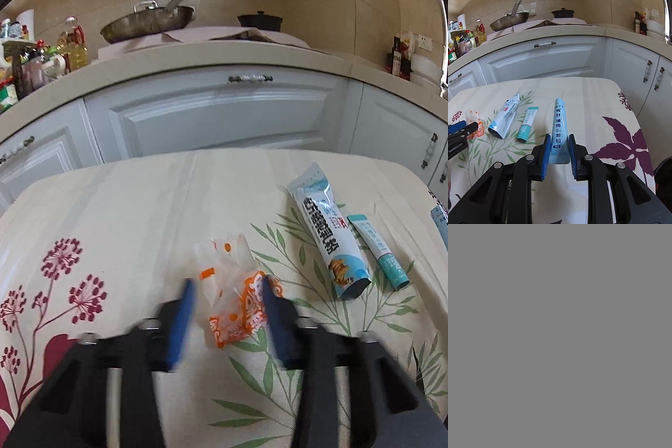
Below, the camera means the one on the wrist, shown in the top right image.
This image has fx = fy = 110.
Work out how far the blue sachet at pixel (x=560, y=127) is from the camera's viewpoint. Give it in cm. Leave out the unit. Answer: 12.5
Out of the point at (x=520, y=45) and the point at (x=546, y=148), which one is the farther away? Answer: point at (x=520, y=45)
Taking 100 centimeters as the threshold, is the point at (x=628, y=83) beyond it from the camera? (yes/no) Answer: No
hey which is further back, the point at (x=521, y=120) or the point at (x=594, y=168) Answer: point at (x=521, y=120)
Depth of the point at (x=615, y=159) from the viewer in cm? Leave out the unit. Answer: 12.7
